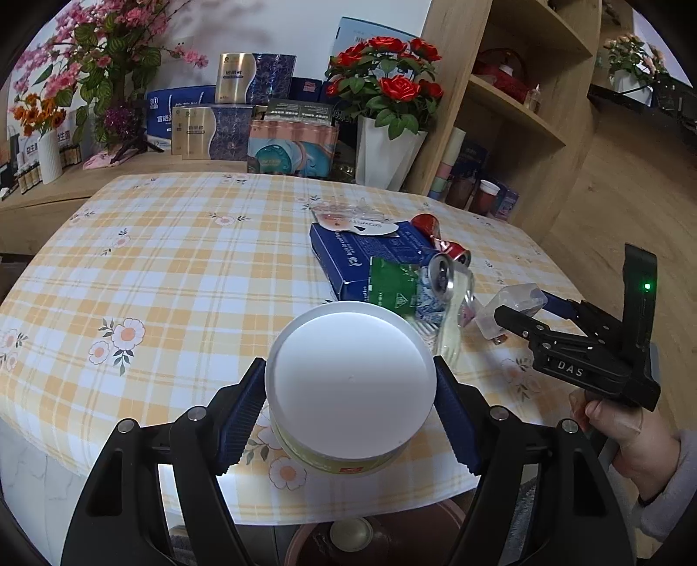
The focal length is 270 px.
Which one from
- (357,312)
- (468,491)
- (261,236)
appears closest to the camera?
(357,312)

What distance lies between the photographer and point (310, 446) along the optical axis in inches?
3.36

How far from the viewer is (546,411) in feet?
0.759

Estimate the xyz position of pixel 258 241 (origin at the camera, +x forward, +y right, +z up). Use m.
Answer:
(0.343, -0.119, 0.064)

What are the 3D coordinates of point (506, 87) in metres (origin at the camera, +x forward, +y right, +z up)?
(0.552, 0.508, 0.643)

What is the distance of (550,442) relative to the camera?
0.057m

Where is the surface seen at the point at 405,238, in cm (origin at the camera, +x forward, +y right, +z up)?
(35.7, 8.0, 6.9)

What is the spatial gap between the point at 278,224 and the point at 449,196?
566 millimetres

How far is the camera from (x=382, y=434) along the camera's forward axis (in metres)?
0.089

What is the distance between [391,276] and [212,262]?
0.209 meters

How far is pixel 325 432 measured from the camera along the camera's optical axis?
0.090m

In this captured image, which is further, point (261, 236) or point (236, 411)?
point (261, 236)

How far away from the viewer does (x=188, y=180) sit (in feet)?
1.478

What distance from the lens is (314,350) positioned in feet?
0.368

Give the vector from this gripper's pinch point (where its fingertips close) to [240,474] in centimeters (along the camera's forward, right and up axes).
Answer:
(1.3, -7.4, -9.4)

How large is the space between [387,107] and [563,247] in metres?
0.718

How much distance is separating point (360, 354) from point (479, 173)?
102.3 centimetres

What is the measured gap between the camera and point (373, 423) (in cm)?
9.2

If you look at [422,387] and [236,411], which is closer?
[236,411]

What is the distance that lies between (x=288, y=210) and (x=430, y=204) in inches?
14.10

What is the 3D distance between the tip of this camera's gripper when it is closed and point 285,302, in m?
0.159

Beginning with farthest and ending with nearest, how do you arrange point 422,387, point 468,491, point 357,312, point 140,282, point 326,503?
point 140,282 > point 468,491 > point 326,503 > point 357,312 > point 422,387

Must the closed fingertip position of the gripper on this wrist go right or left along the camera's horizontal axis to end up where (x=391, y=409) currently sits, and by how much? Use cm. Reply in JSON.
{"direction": "right", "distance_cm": 1.8}

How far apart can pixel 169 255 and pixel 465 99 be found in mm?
1010

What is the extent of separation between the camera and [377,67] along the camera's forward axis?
1.360 ft

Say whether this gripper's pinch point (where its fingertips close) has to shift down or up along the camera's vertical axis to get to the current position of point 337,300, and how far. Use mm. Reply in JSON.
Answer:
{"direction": "up", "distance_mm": 23}

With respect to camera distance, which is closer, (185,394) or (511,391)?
(185,394)
